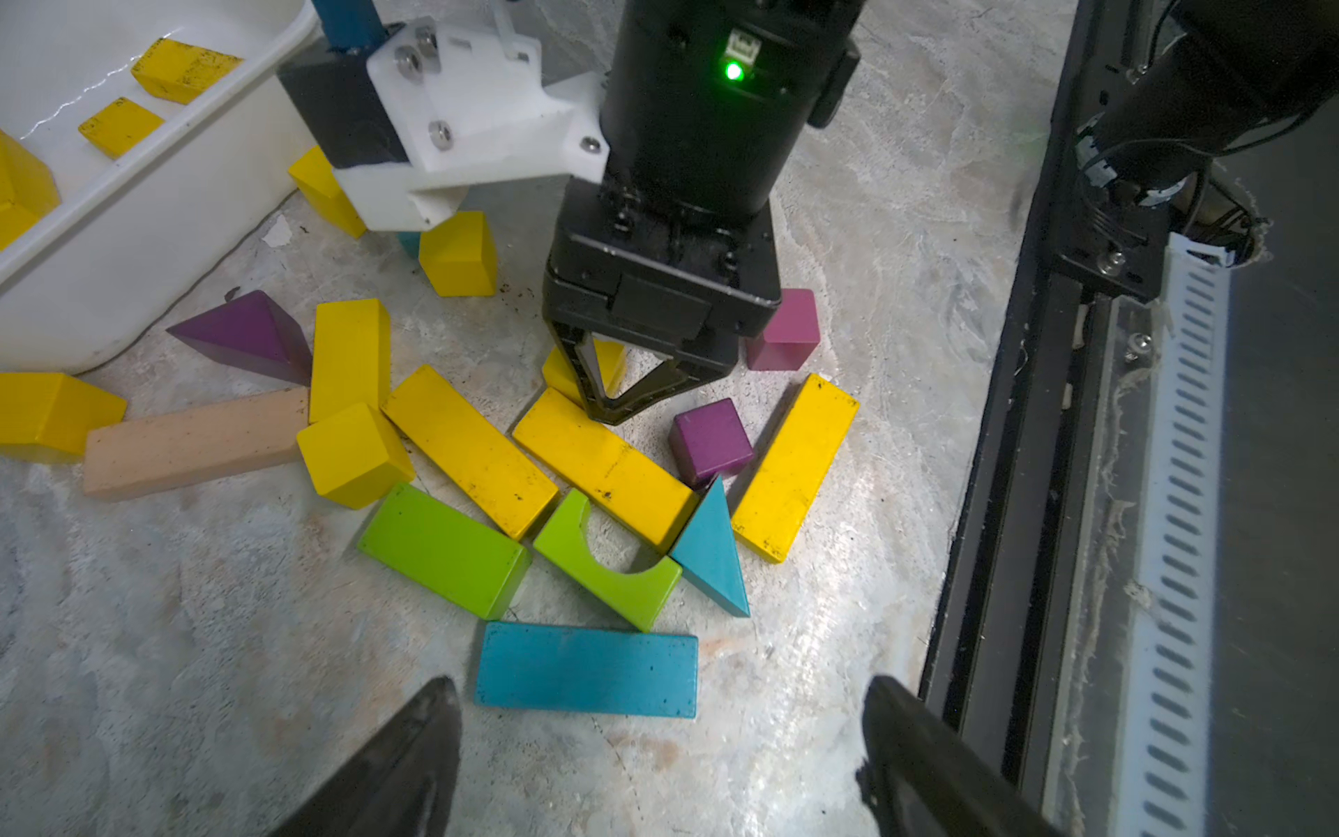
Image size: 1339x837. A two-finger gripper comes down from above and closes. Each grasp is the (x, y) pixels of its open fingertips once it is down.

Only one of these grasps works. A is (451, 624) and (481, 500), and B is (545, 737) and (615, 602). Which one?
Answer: A

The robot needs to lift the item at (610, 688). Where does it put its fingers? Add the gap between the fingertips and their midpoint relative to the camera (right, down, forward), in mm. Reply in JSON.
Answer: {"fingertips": [[460, 734], [505, 502]], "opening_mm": 89, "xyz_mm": [-76, 74, 203]}

